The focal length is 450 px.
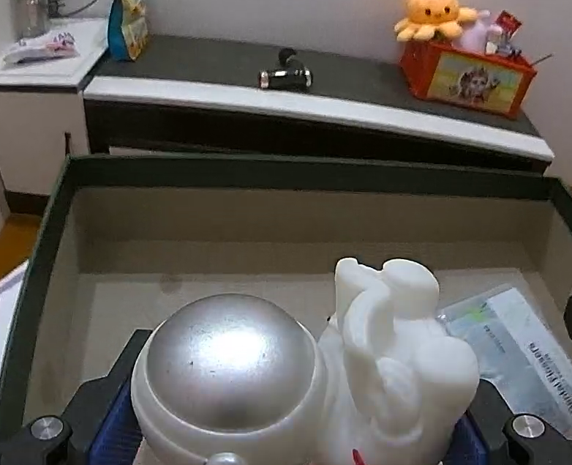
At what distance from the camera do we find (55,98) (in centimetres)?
90.1

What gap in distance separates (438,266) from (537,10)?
128.3 cm

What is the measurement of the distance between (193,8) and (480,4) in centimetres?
82.5

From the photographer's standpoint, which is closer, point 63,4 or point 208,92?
point 208,92

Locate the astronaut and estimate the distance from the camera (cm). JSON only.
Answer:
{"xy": [294, 397], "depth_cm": 8.0}

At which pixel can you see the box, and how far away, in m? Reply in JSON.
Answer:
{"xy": [60, 251], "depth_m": 0.178}

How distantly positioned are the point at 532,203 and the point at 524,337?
0.103 meters

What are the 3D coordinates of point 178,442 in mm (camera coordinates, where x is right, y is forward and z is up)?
(-20, 76, -39)

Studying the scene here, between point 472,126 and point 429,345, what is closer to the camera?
point 429,345

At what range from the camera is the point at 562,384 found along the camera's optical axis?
166 mm

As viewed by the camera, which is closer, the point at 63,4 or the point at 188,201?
the point at 188,201

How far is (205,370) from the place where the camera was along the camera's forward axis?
0.082 meters

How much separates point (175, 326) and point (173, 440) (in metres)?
0.024

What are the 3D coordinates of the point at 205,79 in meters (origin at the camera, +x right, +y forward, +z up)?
(-0.190, 1.006, 0.358)

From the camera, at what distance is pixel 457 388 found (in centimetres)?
7.5

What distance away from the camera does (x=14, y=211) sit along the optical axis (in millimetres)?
1162

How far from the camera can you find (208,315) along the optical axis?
0.300 feet

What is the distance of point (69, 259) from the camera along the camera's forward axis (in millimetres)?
189

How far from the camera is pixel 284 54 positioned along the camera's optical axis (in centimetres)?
110.1
